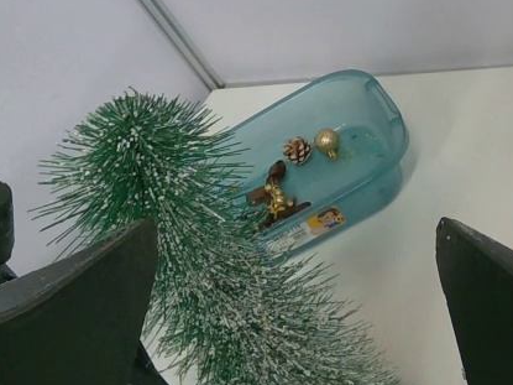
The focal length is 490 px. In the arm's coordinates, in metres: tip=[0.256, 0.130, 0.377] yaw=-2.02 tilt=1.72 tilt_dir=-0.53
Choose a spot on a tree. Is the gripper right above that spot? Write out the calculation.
Tree: at (256, 308)
Spot straight below the gripper: below the image
Gap right in the image ~ -0.064 m
Gap up in the image ~ 0.039 m
Image right, in the arm's axes = (cos(yaw), sin(yaw)) = (cos(-2.02), sin(-2.02)) = (-0.434, -0.901)
Image up, in the arm's axes = (-sin(yaw), cos(yaw)) = (0.901, -0.434)
Move = gap right * image right + gap up * image up = -0.064 * (-0.434, -0.901) + 0.039 * (0.901, -0.434) = (0.063, 0.041) m
New position = tip + move = (0.256, 0.130) + (0.063, 0.041) = (0.319, 0.171) m
Length of the move = sqrt(0.063**2 + 0.041**2) = 0.075 m
Lined up (within 0.02 m)? 0.075 >= 0.02, so no
